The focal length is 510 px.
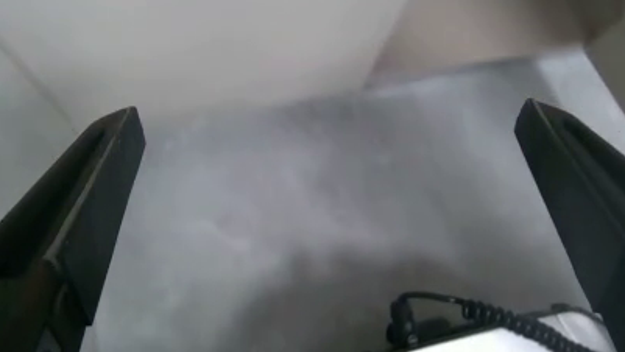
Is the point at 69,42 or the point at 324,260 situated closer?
the point at 69,42

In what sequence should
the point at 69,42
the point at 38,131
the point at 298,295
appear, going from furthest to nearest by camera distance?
1. the point at 298,295
2. the point at 38,131
3. the point at 69,42

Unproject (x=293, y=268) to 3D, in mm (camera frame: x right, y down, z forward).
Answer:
(-29, 138, 775)

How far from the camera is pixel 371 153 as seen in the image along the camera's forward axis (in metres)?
0.84

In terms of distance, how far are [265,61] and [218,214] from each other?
1.037 ft

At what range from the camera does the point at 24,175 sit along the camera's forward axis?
0.56 m

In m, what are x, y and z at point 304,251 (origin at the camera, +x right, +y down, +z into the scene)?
(-0.013, 0.114, 0.783)

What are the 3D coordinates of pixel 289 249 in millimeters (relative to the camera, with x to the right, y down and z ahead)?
(-36, 111, 779)

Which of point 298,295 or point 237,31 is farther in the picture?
point 298,295

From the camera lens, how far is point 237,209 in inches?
30.70

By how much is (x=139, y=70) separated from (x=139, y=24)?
90 millimetres

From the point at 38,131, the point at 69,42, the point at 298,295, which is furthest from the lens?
the point at 298,295

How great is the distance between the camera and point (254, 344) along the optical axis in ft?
2.43

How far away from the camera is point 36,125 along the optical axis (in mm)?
533

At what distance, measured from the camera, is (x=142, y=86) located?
507mm

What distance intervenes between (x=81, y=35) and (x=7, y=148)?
217mm

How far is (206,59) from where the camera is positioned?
0.49 m

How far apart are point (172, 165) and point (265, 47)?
34.4 cm

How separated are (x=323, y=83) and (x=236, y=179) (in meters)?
0.22

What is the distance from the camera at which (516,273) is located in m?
0.83

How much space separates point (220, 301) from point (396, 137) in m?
0.38

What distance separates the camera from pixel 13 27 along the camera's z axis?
0.35 metres
